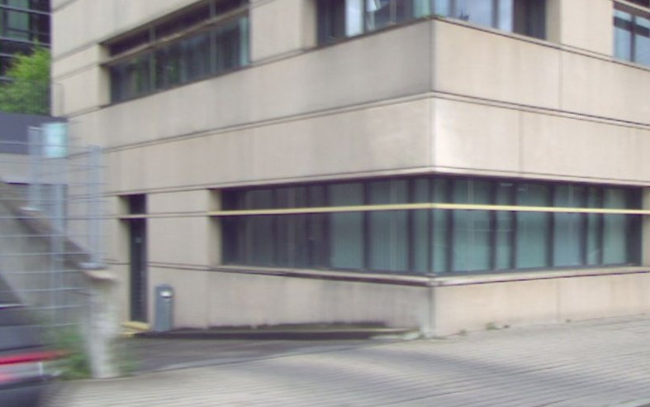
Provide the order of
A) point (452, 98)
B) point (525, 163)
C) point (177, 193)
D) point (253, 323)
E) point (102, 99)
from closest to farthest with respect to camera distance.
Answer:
point (452, 98)
point (525, 163)
point (253, 323)
point (177, 193)
point (102, 99)

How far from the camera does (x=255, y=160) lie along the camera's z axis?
17342 mm

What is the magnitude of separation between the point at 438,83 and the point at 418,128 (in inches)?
30.7

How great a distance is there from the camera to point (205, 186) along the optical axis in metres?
18.9

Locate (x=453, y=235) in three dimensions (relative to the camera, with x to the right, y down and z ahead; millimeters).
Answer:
(2249, 542, 14332)

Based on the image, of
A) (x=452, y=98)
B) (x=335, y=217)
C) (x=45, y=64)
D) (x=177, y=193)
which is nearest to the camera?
(x=452, y=98)

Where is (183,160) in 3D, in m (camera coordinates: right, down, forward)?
(-3.36, -0.97, 19.71)

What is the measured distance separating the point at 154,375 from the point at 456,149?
6.64m

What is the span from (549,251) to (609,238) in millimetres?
1967

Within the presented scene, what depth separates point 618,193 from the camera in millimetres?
18390

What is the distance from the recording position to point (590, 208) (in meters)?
17.0

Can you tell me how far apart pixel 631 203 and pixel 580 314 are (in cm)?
277

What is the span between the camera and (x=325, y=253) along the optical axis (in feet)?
53.6

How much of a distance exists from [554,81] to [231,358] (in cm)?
828

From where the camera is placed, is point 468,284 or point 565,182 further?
point 565,182

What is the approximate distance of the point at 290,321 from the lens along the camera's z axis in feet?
53.5

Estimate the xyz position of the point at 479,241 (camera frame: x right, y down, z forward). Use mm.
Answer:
(2856, 686, 15079)

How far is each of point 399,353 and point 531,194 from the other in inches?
249

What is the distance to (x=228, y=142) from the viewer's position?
18226 mm

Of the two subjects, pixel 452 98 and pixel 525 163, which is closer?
pixel 452 98

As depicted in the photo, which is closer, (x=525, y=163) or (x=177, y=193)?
(x=525, y=163)

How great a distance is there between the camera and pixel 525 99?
48.8 feet

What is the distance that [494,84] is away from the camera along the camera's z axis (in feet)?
46.8
